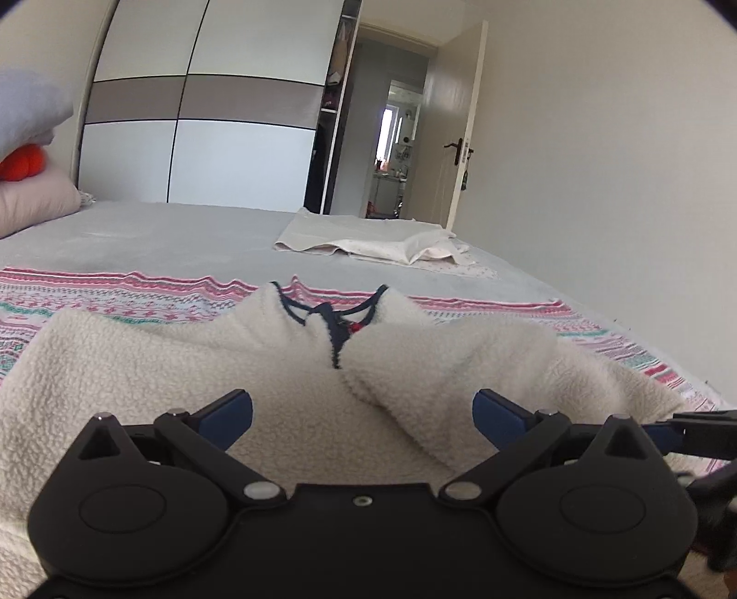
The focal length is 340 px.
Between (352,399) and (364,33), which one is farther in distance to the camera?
(364,33)

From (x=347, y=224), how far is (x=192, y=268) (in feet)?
2.220

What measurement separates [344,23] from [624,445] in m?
2.375

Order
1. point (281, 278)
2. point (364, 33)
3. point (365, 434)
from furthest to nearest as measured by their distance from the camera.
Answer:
point (364, 33)
point (281, 278)
point (365, 434)

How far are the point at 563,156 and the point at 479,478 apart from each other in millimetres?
1731

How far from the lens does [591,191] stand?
46.36 inches

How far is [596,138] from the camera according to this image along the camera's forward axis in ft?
3.606

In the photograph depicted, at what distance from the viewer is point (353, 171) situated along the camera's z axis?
3591 mm

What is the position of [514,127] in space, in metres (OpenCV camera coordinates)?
(0.861, -1.013, 1.556)

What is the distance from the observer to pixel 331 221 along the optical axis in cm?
112.1

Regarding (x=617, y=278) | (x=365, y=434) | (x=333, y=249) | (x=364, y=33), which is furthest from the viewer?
(x=364, y=33)

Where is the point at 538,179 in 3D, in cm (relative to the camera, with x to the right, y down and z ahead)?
(90.1, -65.8, 145.8)

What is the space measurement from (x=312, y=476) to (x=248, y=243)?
626mm

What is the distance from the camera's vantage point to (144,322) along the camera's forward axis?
0.315 metres

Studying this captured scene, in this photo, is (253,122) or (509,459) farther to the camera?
(253,122)

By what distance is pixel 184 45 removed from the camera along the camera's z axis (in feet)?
4.496

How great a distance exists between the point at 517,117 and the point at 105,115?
8.031 feet

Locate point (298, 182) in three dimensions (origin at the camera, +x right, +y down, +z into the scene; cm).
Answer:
(-35.9, -76.0, 191.0)

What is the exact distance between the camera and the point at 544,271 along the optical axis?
1481mm

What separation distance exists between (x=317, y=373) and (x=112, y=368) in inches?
6.17

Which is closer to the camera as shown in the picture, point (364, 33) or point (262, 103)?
point (262, 103)

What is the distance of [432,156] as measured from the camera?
2.233m

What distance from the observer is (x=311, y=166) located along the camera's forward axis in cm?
191.6
